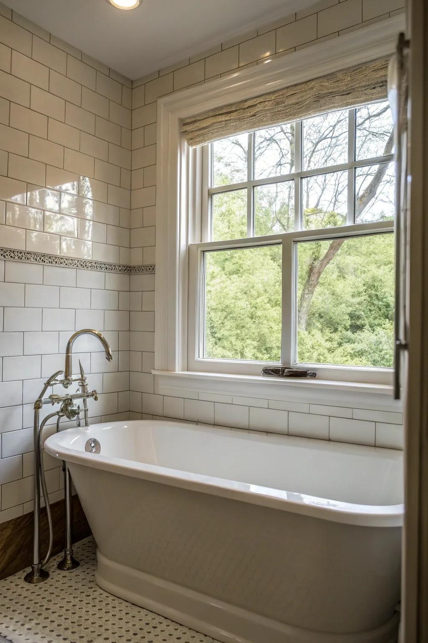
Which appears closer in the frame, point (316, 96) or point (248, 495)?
point (248, 495)

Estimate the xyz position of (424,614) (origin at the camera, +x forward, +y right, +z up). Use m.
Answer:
(1.06, 0.49, -0.69)

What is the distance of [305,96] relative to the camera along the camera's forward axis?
91.7 inches

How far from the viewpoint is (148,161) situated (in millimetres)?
2930

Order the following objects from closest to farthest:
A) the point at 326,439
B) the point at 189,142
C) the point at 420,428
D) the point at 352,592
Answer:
1. the point at 420,428
2. the point at 352,592
3. the point at 326,439
4. the point at 189,142

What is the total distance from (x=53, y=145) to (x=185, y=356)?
142 centimetres

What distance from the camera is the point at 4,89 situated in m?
2.27

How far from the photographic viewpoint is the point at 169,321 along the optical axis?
2.80 meters

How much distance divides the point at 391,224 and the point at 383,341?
56cm

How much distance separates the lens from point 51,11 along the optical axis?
2332 millimetres

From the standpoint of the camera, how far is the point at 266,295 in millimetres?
2551

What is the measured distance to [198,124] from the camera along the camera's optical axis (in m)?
2.71

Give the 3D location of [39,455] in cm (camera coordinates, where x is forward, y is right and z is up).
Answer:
(225, -87, -66)

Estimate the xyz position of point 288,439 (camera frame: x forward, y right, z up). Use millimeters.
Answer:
(2244, 369, -582)

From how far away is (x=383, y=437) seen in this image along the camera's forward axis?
209cm

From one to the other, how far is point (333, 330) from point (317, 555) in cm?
113

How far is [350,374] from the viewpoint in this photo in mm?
2244

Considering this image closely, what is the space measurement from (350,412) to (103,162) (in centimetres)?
206

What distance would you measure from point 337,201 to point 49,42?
5.88 ft

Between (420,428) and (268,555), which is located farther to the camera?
(268,555)

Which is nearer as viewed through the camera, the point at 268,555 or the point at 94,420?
the point at 268,555

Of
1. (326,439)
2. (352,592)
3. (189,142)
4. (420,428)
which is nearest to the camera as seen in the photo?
(420,428)

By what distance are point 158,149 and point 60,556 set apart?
2.43 meters
